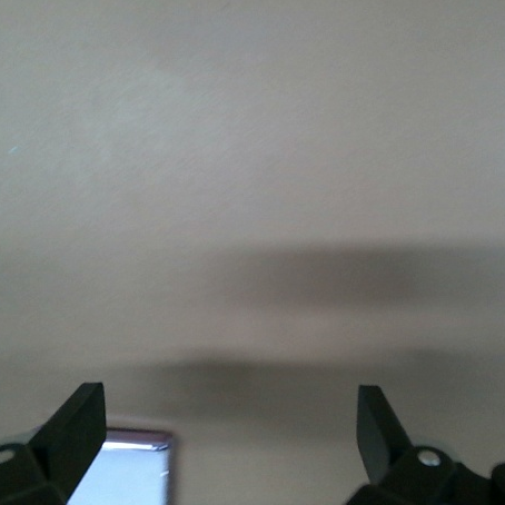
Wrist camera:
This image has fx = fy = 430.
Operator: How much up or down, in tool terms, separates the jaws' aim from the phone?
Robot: To bring the jaws onto the phone vertically in the wrist view, the gripper should travel 67 millimeters down.
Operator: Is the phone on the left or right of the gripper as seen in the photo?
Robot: Relative to the end effector, the phone falls on the left.
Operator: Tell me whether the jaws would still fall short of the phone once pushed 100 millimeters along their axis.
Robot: nope
